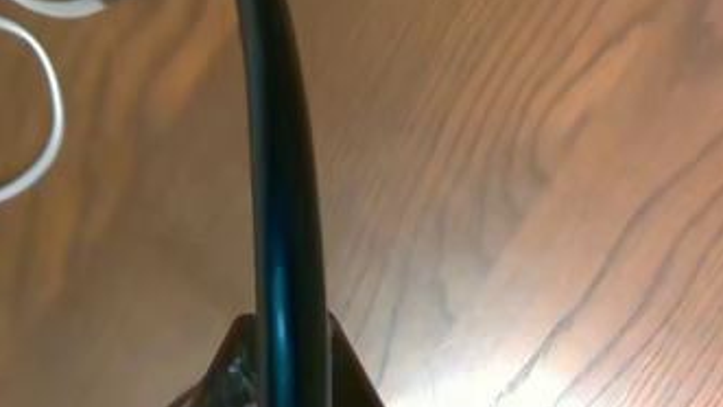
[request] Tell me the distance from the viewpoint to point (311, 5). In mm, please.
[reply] 357 millimetres, roughly.
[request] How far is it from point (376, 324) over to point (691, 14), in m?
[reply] About 0.233 metres.
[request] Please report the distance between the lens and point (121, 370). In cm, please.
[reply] It's roughly 36.4 centimetres from the lens.
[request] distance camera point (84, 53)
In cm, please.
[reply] Roughly 34.2 centimetres.
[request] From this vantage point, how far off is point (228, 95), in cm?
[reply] That's 35.6 centimetres.
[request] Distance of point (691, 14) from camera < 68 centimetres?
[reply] yes
